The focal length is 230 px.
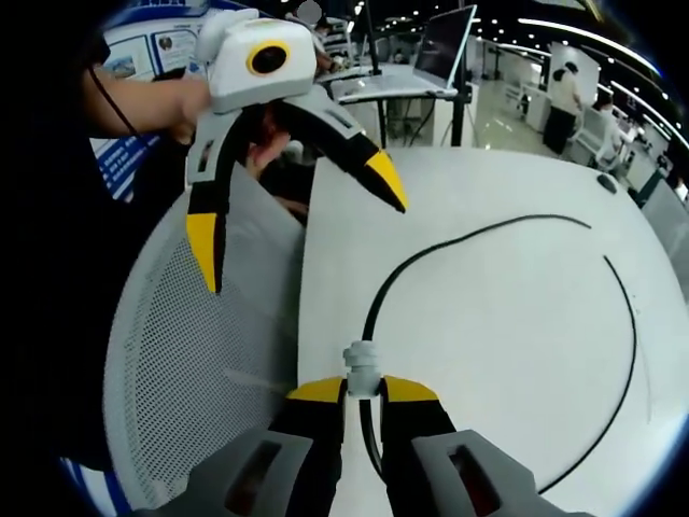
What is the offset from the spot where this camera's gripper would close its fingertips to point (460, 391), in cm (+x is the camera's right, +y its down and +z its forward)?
(10.3, 6.3, 6.3)

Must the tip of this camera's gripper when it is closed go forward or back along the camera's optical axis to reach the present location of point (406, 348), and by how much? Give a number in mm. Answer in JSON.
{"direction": "forward", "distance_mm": 99}

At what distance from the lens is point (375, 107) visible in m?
1.289

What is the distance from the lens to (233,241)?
0.247 meters

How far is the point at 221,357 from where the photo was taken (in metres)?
0.201

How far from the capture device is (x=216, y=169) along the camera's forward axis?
11.8 cm

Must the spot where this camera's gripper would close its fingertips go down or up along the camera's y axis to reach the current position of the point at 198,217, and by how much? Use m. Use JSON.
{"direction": "up", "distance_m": 0.093}

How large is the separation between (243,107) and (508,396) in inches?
13.91

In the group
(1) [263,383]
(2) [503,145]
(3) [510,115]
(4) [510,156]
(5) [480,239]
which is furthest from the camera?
(3) [510,115]

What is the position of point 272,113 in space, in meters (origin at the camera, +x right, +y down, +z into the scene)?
(-0.068, -0.127, 0.147)

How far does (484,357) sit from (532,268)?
15.8cm

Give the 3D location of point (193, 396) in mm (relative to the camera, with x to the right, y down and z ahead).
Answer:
(-159, 127, 155)

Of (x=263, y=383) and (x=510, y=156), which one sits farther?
(x=510, y=156)

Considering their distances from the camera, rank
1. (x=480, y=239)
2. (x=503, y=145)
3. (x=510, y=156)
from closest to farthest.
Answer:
(x=480, y=239) < (x=510, y=156) < (x=503, y=145)

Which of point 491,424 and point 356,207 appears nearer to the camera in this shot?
point 491,424

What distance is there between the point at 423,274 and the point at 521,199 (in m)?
0.282

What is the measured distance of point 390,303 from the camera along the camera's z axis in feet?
0.847

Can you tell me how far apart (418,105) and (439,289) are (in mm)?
2327

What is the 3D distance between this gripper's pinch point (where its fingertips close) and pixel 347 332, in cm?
11.9

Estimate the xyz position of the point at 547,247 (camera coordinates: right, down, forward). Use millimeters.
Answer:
(313, -34, 271)

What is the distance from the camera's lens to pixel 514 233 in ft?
0.970

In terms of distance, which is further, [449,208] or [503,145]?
[503,145]

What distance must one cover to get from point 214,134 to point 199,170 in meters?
0.029

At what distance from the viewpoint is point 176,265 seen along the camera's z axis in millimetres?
183

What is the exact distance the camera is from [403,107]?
6.399 ft

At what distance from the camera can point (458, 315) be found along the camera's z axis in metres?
0.238

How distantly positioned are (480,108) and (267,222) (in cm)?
438.9
